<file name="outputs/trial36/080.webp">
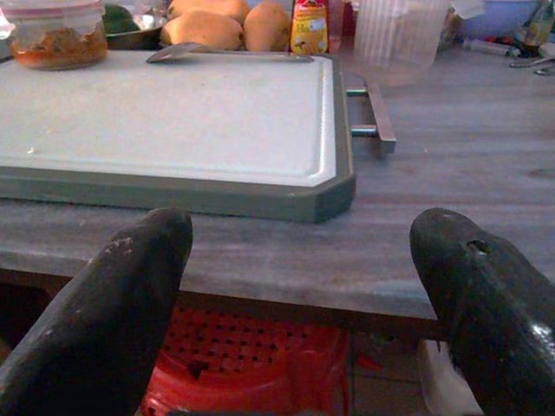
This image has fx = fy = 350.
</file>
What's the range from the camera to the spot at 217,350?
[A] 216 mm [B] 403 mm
[B] 403 mm
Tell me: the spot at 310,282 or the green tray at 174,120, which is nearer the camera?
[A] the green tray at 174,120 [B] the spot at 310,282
[B] the spot at 310,282
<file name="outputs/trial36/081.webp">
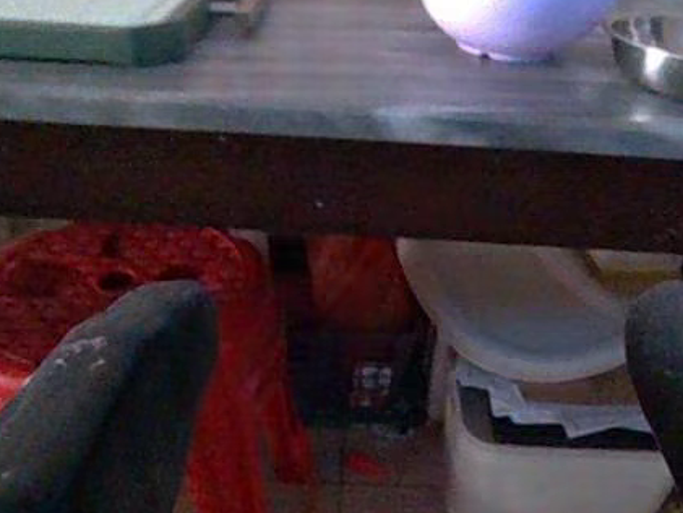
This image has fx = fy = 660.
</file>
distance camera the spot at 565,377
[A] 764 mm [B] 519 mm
[A] 764 mm
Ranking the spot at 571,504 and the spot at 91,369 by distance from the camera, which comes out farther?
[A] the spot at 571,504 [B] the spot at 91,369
[A] the spot at 571,504
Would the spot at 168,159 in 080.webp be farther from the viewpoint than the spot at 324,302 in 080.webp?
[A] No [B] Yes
[B] Yes
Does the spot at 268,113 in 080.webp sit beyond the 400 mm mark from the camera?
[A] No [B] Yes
[A] No
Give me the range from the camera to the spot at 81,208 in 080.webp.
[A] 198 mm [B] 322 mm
[A] 198 mm
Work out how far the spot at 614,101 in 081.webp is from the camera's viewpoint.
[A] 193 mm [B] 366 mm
[B] 366 mm
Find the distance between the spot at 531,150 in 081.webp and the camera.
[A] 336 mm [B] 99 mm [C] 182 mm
[A] 336 mm
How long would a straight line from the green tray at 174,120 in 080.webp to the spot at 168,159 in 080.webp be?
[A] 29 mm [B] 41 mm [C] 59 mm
[C] 59 mm
